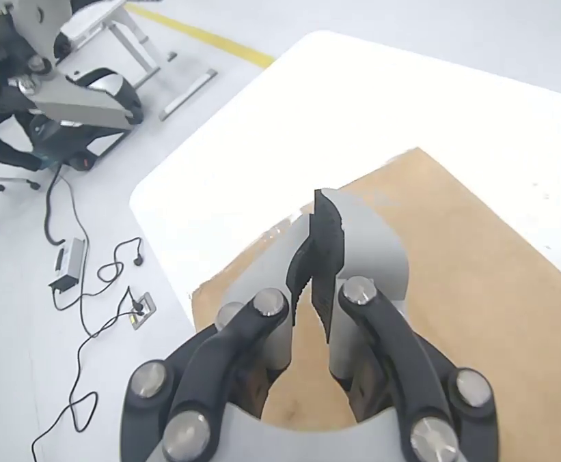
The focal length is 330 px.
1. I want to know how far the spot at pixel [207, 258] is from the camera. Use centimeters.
55.5 centimeters
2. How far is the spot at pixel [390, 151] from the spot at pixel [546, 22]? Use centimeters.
141.9 centimeters
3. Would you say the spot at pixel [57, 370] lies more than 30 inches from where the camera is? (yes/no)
Yes
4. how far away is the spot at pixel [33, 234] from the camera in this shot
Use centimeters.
210.6 centimeters
